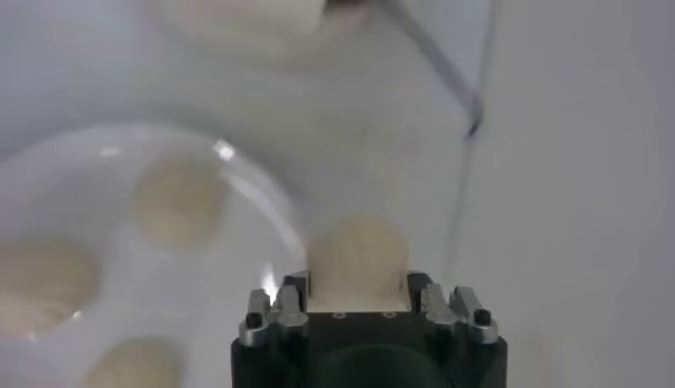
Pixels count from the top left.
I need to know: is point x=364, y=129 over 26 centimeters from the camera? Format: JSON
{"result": true}
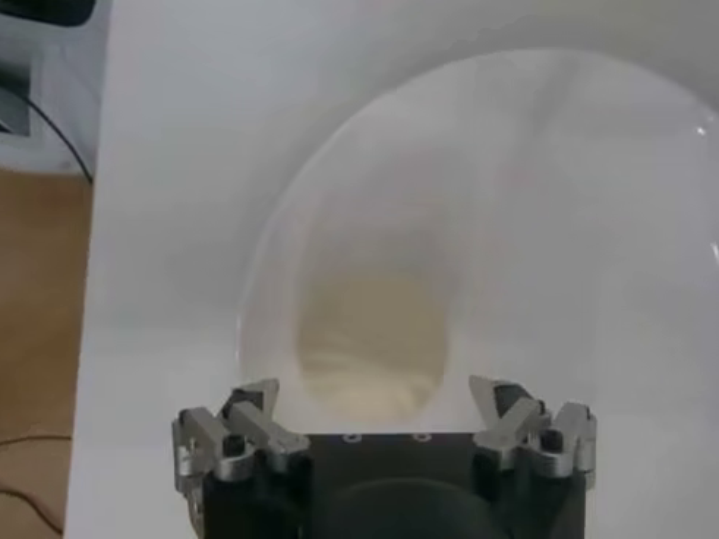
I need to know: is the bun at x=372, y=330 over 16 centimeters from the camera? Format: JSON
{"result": true}
